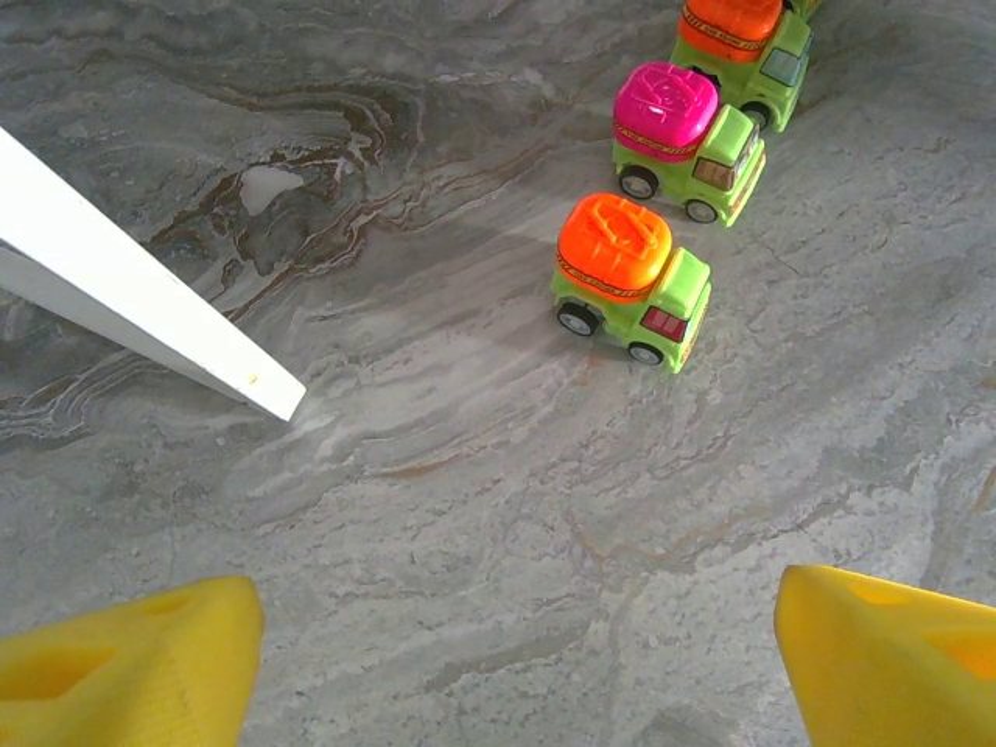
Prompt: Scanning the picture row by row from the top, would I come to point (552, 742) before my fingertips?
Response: No.

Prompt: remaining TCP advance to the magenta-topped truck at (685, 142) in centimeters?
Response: Roughly 12.5cm.

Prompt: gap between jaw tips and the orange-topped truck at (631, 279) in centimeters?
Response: Roughly 9.8cm.

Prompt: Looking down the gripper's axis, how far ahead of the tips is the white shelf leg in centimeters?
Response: Roughly 3.4cm.

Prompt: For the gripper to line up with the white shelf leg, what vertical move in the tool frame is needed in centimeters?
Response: Up by 3.7cm.

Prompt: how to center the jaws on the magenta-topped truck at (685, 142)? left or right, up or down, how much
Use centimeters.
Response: Right by 5.1cm, up by 5.6cm.

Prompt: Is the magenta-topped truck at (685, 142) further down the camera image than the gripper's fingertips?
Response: No.

